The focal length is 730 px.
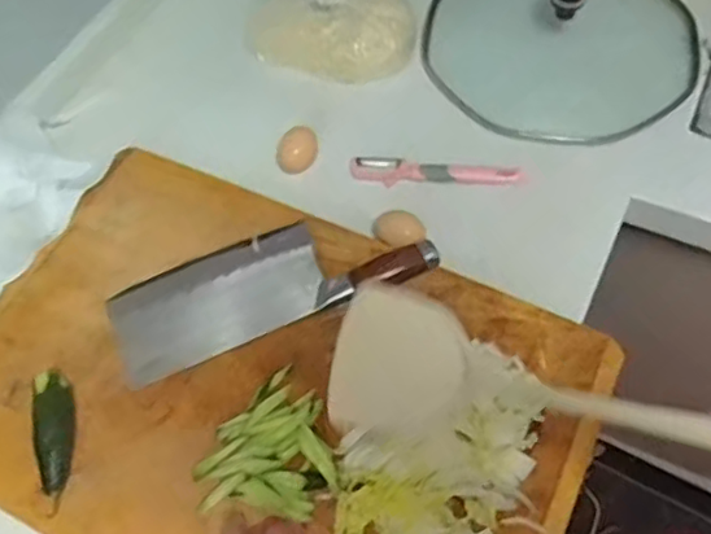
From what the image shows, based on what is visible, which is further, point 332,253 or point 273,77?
point 273,77

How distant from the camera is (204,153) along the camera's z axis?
0.827 metres

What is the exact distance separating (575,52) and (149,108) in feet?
1.633

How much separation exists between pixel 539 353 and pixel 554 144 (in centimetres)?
25.3

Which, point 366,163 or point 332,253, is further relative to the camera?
point 366,163

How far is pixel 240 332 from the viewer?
97.8 cm

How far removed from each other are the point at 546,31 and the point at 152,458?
2.110 feet

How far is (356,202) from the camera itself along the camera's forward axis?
826 mm

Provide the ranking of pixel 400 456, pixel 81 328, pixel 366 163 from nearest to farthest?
pixel 400 456
pixel 81 328
pixel 366 163

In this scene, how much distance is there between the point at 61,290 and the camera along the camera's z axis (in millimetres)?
705

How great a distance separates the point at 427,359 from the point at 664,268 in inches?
17.14

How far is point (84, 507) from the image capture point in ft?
1.967

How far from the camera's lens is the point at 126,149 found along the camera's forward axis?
2.626ft

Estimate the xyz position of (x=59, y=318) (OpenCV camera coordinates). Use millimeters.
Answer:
(-280, 48, 693)

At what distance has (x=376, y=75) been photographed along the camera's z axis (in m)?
0.835

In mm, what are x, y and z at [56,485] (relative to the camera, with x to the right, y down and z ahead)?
(-247, 180, 605)

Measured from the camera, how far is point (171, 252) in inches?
28.59

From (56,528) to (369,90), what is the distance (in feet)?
1.787

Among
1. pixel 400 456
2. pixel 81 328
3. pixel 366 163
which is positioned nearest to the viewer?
pixel 400 456

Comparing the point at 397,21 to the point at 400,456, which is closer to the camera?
the point at 400,456

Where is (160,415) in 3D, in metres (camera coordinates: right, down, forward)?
(-0.169, 0.129, 0.636)

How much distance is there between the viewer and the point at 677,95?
81.8 cm

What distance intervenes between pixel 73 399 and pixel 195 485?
0.136 metres
